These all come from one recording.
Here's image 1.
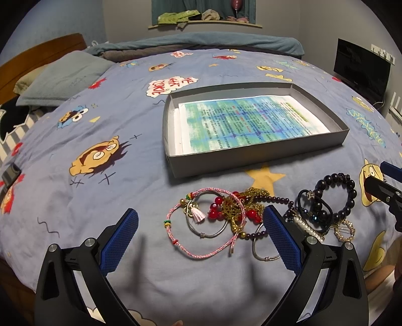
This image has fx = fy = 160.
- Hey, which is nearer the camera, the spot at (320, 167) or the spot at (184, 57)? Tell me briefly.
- The closer one is the spot at (320, 167).
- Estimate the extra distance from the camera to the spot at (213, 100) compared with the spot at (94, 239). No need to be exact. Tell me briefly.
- 24 cm farther.
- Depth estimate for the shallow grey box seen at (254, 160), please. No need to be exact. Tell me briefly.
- Estimated at 18 cm.
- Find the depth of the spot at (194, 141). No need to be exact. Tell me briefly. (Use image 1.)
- 22 cm or so.
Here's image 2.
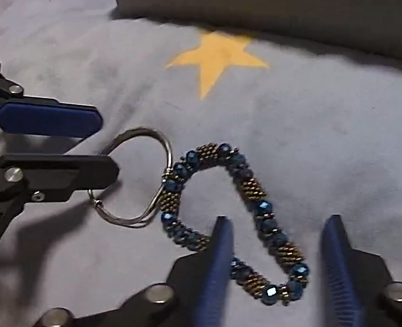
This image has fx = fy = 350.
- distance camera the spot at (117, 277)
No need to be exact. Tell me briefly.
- 14 cm, roughly.
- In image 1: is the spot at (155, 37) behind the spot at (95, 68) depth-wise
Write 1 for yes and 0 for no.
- 1
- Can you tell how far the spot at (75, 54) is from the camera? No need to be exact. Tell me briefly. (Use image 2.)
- It's roughly 21 cm from the lens.
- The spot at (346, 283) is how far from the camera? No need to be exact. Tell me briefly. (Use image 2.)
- The depth is 8 cm.
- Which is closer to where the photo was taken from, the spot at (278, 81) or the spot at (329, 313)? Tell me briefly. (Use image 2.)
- The spot at (329, 313) sits closer.
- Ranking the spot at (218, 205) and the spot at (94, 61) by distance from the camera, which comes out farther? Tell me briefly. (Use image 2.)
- The spot at (94, 61) is farther.
